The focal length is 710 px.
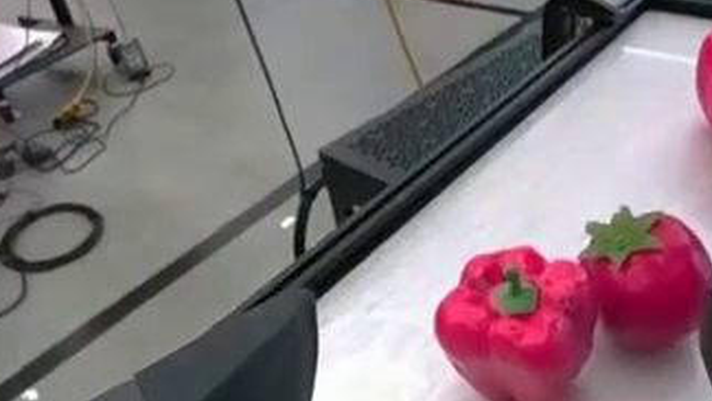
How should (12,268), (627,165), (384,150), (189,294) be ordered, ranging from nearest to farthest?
1. (627,165)
2. (384,150)
3. (189,294)
4. (12,268)

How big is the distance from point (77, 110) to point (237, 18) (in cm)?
86.9

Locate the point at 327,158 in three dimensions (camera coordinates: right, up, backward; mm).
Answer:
(-41, 65, -1136)

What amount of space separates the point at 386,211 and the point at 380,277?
0.049m

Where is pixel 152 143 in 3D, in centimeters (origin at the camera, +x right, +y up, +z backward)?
(-66.6, 18.9, -246.3)

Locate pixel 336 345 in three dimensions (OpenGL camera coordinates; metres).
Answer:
(-0.010, -0.081, -0.402)

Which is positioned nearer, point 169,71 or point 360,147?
point 360,147

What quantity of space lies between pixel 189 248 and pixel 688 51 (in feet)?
5.088

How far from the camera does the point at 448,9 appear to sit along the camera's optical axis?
298.6 centimetres

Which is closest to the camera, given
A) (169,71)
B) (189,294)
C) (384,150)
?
(384,150)

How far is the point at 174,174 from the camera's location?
2279mm

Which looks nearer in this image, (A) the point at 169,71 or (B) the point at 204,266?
(B) the point at 204,266

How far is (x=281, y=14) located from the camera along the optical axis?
3236 millimetres

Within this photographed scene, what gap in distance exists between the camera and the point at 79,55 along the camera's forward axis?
3152 millimetres

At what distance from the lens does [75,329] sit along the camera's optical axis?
1.768m

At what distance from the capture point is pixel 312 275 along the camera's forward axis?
43.5cm

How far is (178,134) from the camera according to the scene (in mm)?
2493

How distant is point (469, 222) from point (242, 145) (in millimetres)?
1943

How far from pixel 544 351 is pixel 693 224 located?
0.195 meters

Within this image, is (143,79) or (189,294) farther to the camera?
(143,79)

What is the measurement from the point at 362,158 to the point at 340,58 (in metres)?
1.747

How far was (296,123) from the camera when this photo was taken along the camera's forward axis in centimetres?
241.1

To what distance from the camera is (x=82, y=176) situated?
7.735 feet
